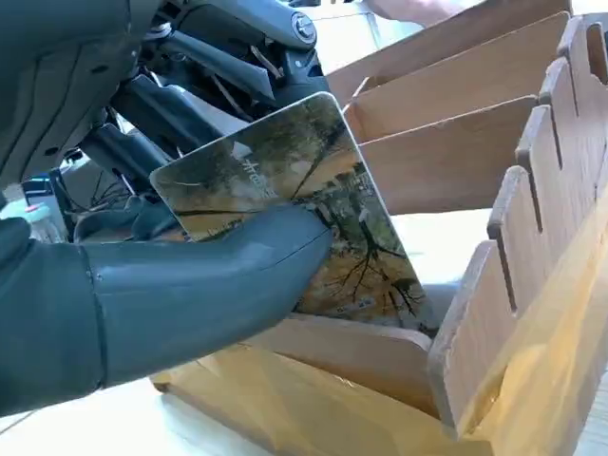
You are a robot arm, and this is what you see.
Q: distance the surface at (470, 161) and the surface at (465, 202)
A: 1.8 cm
Q: From this vantage point, how far off is the surface at (426, 96)?
A: 21.1 cm
Q: I'd like the distance from the camera to the surface at (447, 105).
A: 20.7 cm
Q: How distant is the surface at (475, 152) from the surface at (426, 96)?
A: 6.1 cm
Q: Would you say the surface at (594, 407) or the surface at (465, 202) is farther from the camera?
A: The surface at (465, 202)
Q: What distance is there between the surface at (594, 407) and the surface at (376, 71)?
A: 19.1 cm
Q: Is it the case that the surface at (376, 71) lies farther from the camera than the surface at (470, 161)?
A: Yes
Q: Find the depth of the surface at (475, 152).
A: 16.4 cm
